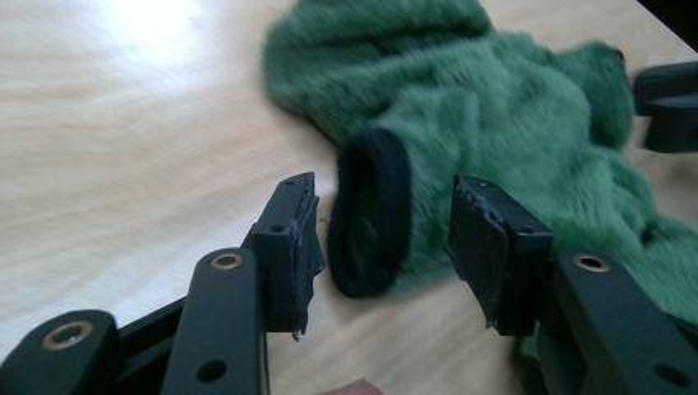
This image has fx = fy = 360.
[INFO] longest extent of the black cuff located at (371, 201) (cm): 5.2
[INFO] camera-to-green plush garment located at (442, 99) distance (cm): 11.5
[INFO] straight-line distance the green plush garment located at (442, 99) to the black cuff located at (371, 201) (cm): 4.2
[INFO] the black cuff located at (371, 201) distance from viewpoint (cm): 10.4
